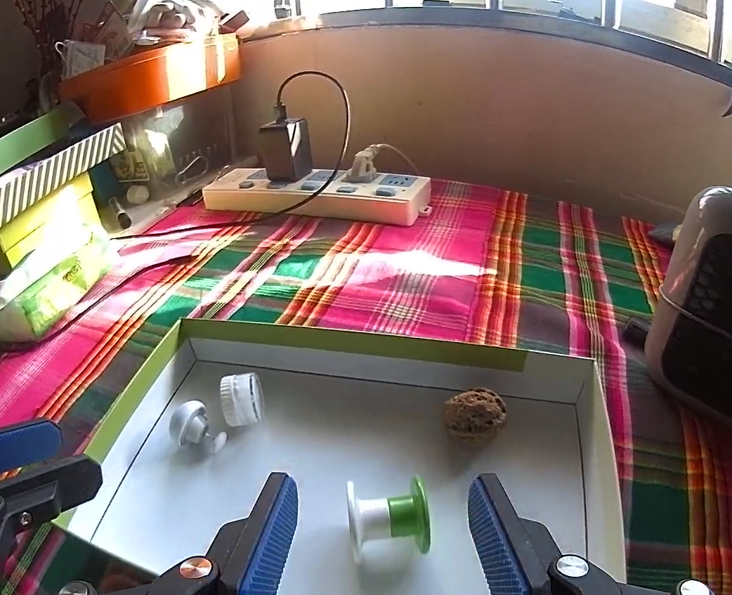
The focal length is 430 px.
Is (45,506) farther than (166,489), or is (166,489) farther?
(166,489)

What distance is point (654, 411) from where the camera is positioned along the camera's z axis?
0.21 m

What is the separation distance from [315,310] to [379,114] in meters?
0.37

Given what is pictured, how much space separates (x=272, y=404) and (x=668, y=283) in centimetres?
23.4

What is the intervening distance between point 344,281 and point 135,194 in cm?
40.3

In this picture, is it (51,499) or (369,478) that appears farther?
(369,478)

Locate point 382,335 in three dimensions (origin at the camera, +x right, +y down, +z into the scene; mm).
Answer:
(8, 19, 221)

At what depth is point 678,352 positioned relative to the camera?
19.4 cm

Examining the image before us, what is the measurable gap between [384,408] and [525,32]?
46.8 centimetres

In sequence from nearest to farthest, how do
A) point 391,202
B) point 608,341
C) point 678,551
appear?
point 678,551 → point 608,341 → point 391,202

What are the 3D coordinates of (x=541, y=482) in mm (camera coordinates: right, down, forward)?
(83, 85, 178)

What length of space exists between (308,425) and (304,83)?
51.9cm

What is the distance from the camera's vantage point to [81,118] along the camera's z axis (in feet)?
1.62

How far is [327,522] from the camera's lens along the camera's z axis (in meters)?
0.17

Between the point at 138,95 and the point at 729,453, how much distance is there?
0.67 meters

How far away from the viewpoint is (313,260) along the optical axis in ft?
1.17

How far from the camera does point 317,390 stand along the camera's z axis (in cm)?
23.7

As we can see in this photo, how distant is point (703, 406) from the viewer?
190mm

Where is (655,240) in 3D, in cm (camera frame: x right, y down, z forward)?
(30.4, -7.4, 38.4)

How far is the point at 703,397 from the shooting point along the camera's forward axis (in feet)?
0.61

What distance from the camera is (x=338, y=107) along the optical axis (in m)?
0.57

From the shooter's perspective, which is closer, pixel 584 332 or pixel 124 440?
pixel 124 440

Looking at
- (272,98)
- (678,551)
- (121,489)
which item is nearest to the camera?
(678,551)
